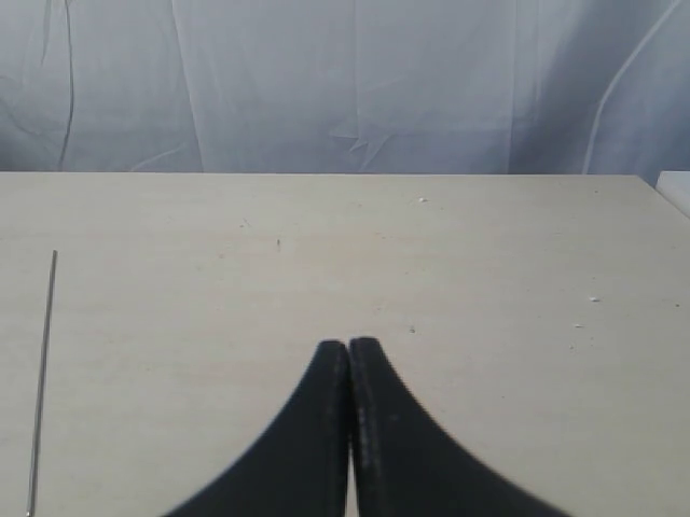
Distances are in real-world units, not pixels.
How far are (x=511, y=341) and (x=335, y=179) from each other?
14.32 inches

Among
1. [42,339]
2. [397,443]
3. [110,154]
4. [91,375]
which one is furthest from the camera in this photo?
[110,154]

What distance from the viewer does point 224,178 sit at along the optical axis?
72.2 centimetres

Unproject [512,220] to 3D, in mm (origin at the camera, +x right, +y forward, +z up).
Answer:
(196, 617, 19)

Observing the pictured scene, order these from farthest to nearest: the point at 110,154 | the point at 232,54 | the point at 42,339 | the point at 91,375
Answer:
the point at 110,154 → the point at 232,54 → the point at 42,339 → the point at 91,375

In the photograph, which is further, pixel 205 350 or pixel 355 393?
pixel 205 350

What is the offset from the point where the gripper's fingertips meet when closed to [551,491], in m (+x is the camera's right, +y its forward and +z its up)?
(0.121, 0.197, -0.117)

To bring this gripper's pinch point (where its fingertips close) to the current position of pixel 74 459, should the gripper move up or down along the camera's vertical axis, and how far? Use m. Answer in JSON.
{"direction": "down", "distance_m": 0.105}

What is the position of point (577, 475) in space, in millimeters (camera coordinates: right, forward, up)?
(142, 327, -146)

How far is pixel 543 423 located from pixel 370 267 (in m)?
0.22

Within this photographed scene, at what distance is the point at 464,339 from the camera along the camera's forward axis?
433 millimetres

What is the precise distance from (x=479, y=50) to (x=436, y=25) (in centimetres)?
7.2

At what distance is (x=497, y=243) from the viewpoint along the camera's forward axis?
57.0 cm

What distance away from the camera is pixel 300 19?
29.73 inches

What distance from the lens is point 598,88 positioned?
783 millimetres

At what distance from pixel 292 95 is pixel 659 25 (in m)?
0.52

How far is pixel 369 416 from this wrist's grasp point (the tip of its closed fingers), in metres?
0.04

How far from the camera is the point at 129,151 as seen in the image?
87.7 centimetres

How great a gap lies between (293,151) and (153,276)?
1.317ft

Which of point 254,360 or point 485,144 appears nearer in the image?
point 254,360

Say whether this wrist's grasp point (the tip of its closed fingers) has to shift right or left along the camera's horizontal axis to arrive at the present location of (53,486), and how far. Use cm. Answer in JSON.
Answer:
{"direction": "left", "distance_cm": 17.3}

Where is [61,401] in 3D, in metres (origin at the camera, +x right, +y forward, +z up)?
(-0.196, 0.374, -0.115)

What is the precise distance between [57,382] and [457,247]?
0.38 meters

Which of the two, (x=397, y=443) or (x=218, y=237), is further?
(x=218, y=237)

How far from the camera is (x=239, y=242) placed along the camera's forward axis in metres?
0.57

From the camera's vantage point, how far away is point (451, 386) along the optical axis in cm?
38.9

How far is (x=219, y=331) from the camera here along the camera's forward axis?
440 millimetres
